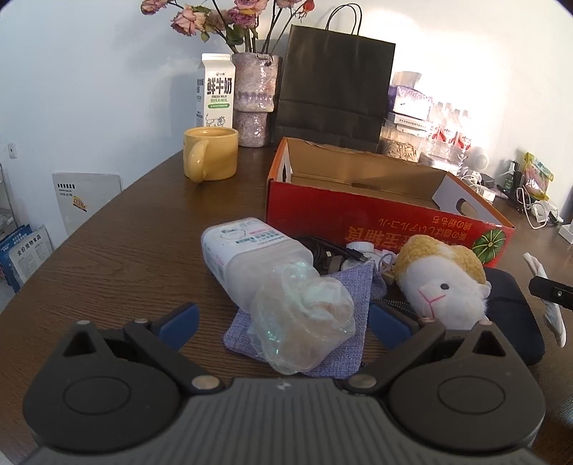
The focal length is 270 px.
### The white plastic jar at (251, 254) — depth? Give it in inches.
I'd estimate 7.5 in.

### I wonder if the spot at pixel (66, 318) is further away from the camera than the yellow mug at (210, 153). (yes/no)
No.

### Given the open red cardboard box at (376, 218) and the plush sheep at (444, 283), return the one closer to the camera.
the plush sheep

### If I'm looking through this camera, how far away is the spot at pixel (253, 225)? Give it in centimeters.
Close to 23.1 cm.

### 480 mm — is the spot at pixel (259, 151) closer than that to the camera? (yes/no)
No.

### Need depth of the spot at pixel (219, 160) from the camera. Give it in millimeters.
Depth: 413 mm.

